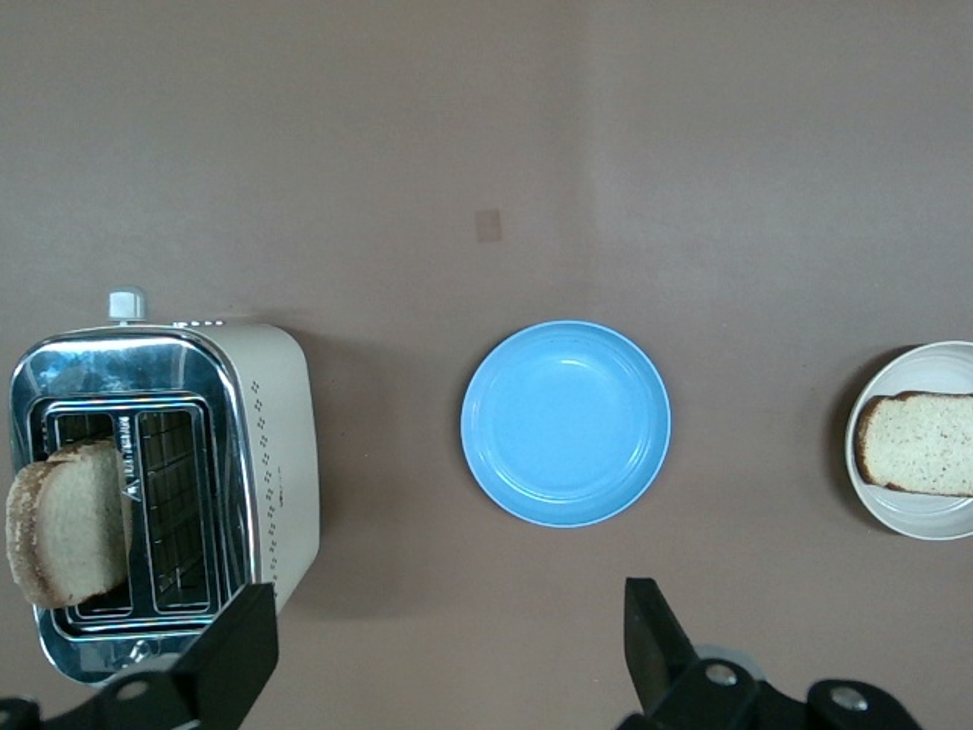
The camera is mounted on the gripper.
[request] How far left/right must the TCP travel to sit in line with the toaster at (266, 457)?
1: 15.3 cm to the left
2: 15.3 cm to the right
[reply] 1
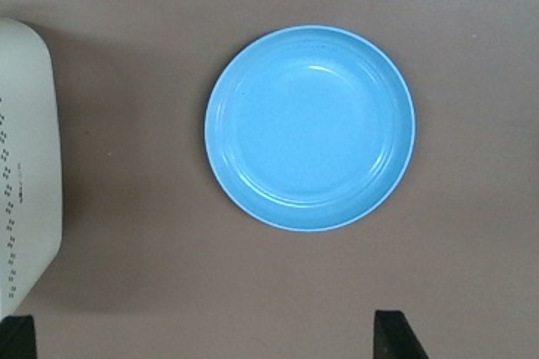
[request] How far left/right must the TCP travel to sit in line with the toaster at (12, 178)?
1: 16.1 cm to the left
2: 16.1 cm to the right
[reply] 1
